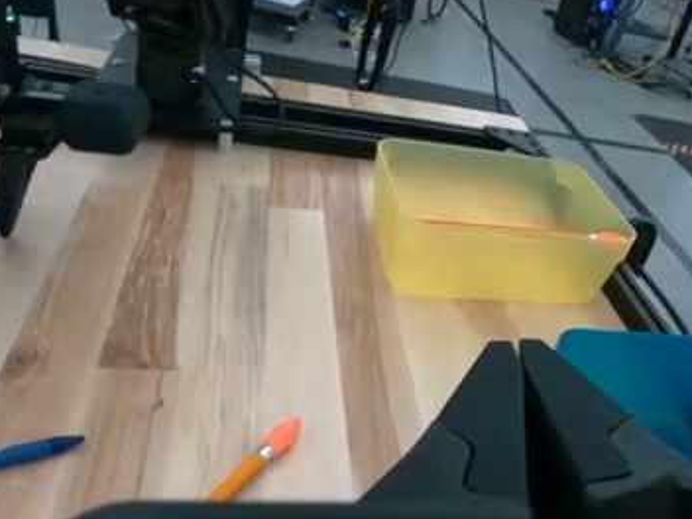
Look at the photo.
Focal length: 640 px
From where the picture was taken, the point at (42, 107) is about 39.1 cm away.
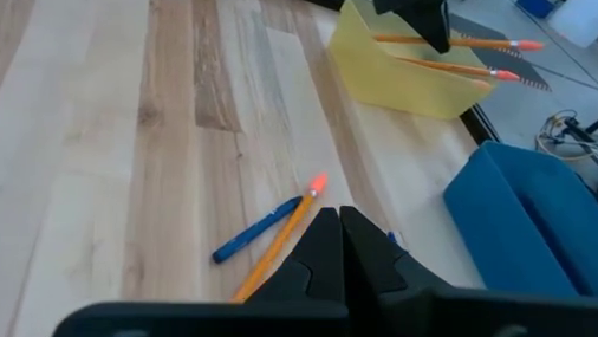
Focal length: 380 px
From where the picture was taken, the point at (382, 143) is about 39.7 cm away.
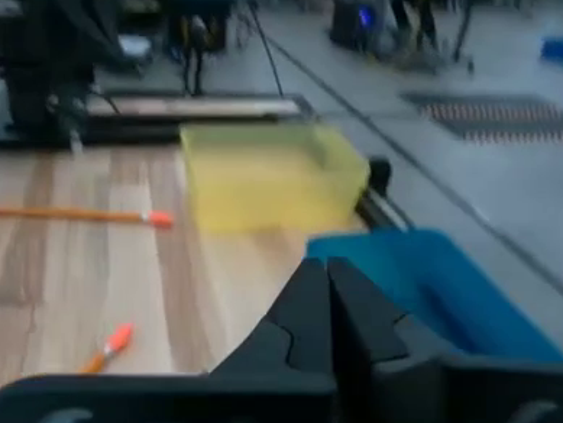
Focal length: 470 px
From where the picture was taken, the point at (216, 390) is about 3.5 cm away.
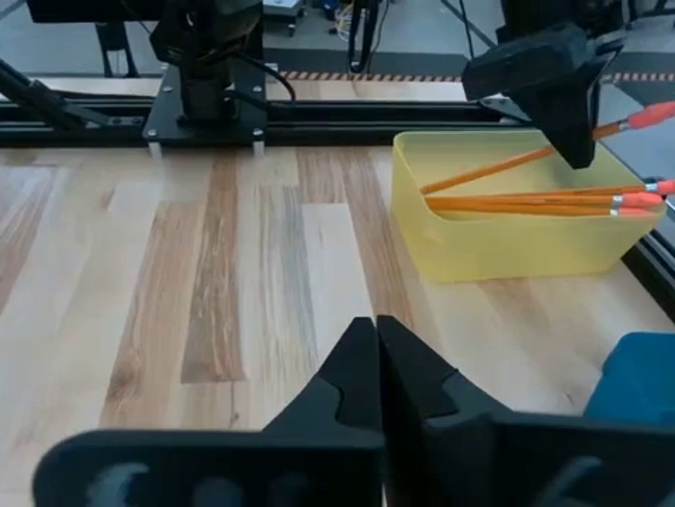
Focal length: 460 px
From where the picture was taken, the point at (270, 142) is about 49.1 cm away.
